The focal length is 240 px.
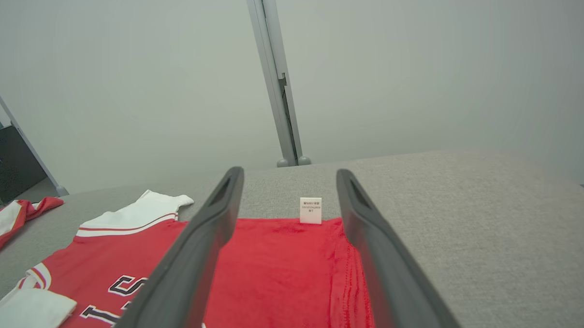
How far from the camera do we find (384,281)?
0.061m

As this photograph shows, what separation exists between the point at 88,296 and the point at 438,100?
2.549ft

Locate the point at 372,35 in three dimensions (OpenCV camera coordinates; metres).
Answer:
(0.196, -0.312, 0.563)

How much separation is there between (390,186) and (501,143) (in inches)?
21.61

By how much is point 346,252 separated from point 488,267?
125 millimetres

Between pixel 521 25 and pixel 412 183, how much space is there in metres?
0.529

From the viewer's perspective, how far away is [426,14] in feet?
1.729

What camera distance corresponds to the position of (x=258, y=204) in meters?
0.347

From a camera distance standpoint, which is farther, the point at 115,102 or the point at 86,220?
the point at 115,102

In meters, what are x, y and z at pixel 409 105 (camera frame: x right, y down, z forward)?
(0.316, -0.158, 0.629)

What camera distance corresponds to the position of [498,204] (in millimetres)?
268

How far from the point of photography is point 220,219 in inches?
3.16

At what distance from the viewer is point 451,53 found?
0.558 m

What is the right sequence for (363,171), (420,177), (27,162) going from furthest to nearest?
(27,162)
(363,171)
(420,177)

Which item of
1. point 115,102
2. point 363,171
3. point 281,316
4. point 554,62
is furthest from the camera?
point 115,102

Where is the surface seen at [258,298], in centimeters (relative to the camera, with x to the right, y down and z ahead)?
(-3.0, 12.2, 21.2)

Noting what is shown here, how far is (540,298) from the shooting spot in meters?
0.172

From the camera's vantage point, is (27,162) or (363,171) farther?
(27,162)

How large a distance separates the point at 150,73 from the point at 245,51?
0.981 feet

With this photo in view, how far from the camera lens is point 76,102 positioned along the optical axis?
754 millimetres

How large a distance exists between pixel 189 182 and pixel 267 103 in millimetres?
321

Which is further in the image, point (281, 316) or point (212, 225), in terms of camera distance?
point (281, 316)

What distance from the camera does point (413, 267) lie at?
0.062 metres
